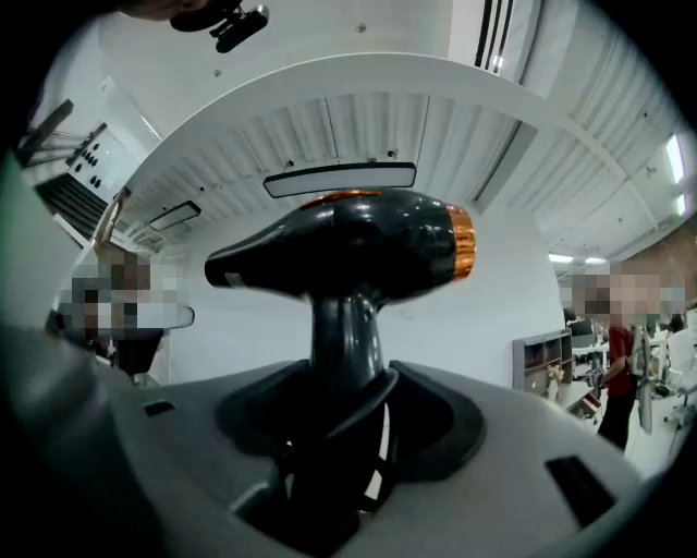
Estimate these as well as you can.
Distance, the handle at (347,327) to the surface at (304,197)? Report lengths in meters. 1.93
I'm wondering how far the surface at (428,241) is from the surface at (438,332). Report lengths in meters. 1.35
Of the handle at (347,327) and the surface at (494,218), which is a longer way from the camera? surface at (494,218)
Work out how far the surface at (438,332) is from the camera's viewpoint. Report lengths in meters. 1.18
